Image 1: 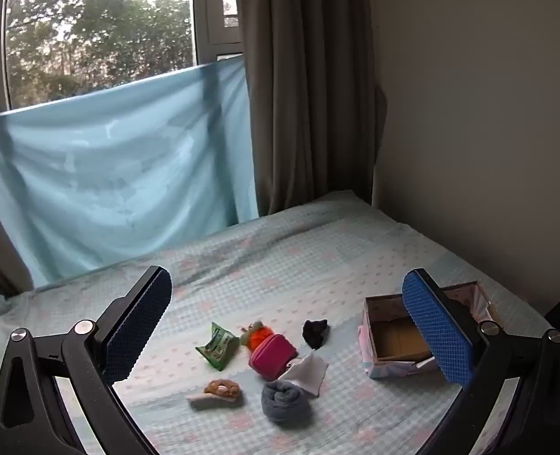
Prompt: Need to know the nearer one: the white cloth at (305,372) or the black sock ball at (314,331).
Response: white cloth

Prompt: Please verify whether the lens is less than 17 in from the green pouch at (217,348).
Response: No

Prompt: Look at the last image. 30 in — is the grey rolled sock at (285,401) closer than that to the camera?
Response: Yes

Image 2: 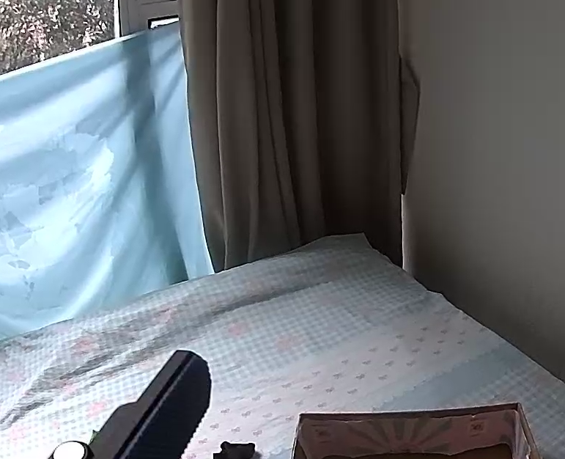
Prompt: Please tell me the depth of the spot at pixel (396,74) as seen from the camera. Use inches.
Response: 42.2

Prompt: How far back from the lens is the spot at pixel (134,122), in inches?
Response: 45.1

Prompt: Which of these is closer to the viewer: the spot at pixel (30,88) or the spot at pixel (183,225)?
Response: spot at pixel (30,88)

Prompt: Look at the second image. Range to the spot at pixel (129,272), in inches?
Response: 50.2

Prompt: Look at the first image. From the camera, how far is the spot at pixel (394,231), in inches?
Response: 37.9

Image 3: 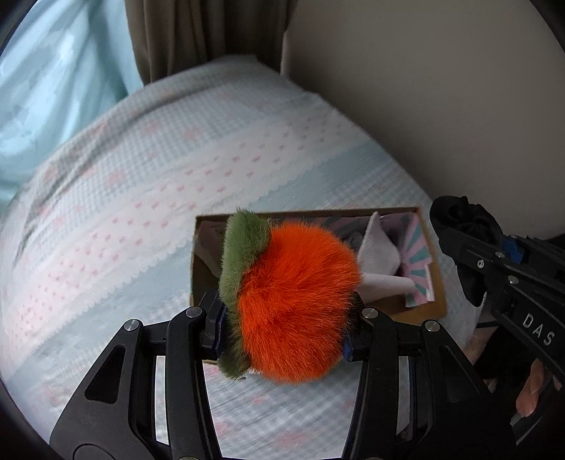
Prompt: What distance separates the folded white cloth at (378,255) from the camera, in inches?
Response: 10.4

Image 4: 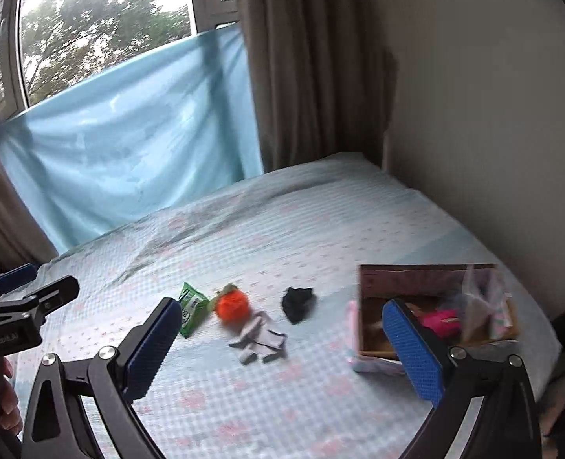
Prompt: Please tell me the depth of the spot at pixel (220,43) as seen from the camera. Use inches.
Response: 28.6

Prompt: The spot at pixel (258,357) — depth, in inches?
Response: 16.2

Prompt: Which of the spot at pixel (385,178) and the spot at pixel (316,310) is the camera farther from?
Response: spot at pixel (385,178)

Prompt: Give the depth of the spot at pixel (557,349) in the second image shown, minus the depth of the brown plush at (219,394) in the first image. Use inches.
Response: 12.0

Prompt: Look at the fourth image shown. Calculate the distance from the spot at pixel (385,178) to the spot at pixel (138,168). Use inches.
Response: 39.5

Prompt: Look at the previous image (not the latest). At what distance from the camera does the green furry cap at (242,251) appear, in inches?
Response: 3.0

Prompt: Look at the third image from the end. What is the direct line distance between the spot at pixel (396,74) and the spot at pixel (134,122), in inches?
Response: 27.6

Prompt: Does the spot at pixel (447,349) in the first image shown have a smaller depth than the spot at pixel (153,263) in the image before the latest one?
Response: Yes

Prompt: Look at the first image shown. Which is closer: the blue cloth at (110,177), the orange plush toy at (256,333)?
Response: orange plush toy

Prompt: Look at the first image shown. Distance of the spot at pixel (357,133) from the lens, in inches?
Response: 45.7

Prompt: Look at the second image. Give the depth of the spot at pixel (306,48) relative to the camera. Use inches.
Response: 41.0

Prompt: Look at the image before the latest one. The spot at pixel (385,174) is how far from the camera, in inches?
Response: 17.4

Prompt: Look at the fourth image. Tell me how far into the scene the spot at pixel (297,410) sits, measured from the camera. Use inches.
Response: 12.7

